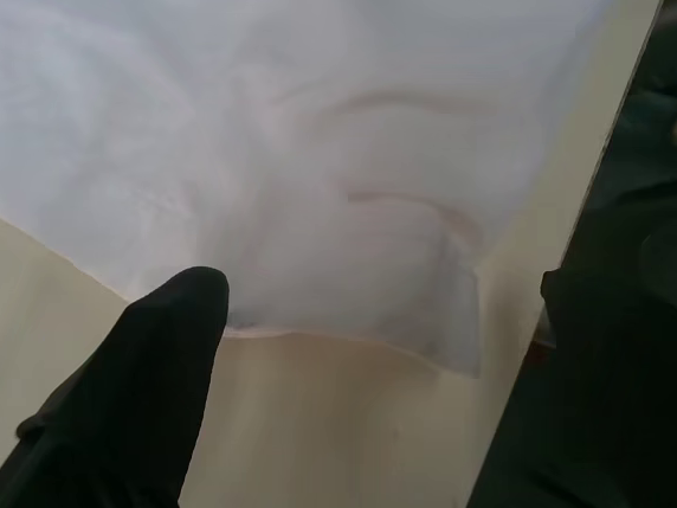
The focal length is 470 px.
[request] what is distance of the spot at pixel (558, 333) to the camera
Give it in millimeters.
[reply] 94 mm
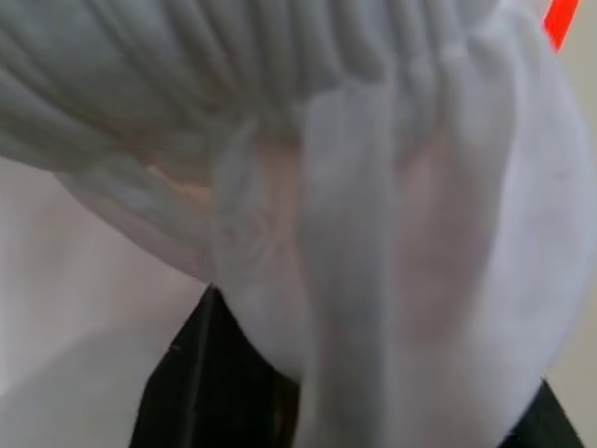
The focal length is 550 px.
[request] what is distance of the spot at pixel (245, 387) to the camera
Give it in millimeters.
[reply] 60 mm
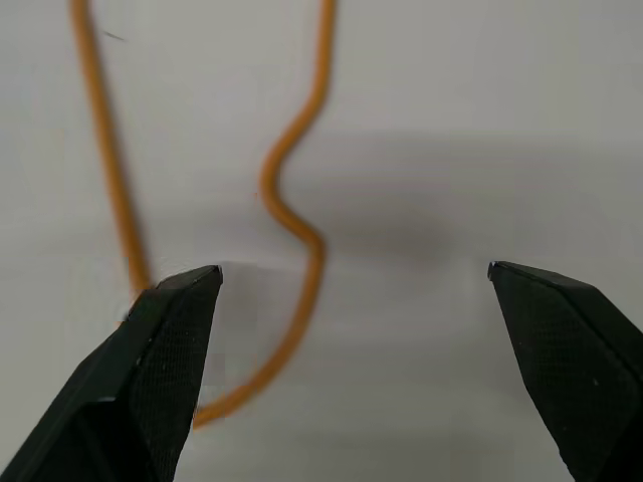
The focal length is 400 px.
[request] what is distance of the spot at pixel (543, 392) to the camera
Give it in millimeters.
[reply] 78 mm
